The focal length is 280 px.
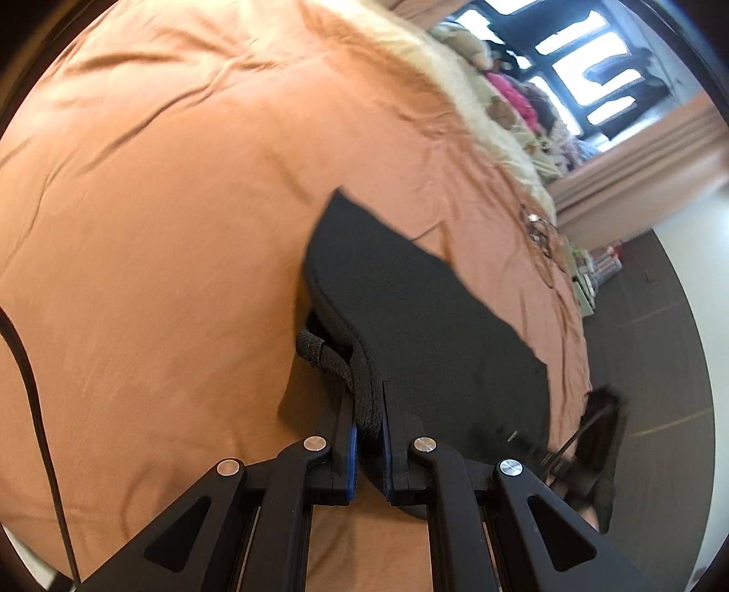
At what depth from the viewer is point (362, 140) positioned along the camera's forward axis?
0.405 meters

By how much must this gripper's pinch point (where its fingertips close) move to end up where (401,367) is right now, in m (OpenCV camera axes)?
(0.039, 0.022, 0.154)

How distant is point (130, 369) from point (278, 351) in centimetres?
11.9

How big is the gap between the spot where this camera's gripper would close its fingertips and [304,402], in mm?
102

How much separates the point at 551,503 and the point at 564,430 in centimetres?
66.9

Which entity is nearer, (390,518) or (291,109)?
(390,518)

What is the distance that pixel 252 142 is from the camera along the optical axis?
0.875 ft

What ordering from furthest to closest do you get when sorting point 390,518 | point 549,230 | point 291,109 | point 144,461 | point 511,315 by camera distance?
point 549,230 → point 511,315 → point 291,109 → point 390,518 → point 144,461

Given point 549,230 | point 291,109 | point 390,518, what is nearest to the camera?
point 390,518

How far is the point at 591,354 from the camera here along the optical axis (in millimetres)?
1394

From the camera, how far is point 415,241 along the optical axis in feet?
1.244

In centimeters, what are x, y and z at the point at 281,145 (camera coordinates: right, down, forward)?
(-10.3, -20.9, 29.2)

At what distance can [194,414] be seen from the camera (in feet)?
0.518

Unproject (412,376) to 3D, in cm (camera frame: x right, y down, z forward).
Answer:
(5.1, 6.7, 28.8)

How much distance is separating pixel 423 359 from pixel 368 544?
0.207 m

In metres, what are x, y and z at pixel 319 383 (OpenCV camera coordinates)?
(-0.038, 0.059, 0.226)

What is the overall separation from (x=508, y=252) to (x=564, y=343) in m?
0.335

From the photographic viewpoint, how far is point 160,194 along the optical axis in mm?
185

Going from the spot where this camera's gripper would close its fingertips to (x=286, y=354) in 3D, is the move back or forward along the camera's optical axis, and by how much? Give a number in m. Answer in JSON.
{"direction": "forward", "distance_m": 0.087}

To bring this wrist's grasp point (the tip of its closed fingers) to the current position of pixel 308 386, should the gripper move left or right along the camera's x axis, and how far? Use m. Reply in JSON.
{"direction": "left", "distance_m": 0.045}

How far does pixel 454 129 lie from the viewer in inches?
26.25

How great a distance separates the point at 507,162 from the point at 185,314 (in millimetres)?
1076

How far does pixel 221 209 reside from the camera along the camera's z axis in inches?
8.68

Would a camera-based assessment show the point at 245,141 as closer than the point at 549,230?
Yes

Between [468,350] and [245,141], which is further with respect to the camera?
[468,350]

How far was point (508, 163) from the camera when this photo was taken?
2.707 ft
